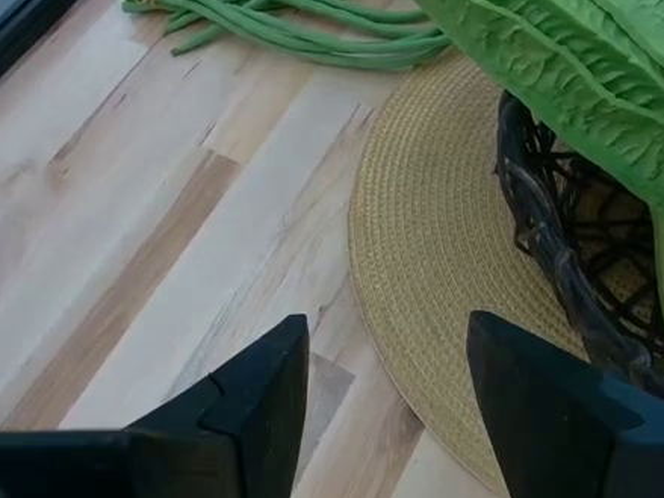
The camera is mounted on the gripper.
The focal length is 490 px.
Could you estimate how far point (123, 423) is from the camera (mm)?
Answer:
roughly 274 millimeters
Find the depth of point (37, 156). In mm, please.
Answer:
roughly 359 millimeters
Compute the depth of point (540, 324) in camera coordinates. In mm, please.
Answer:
roughly 265 millimeters
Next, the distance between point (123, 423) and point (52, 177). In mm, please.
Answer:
roughly 185 millimeters
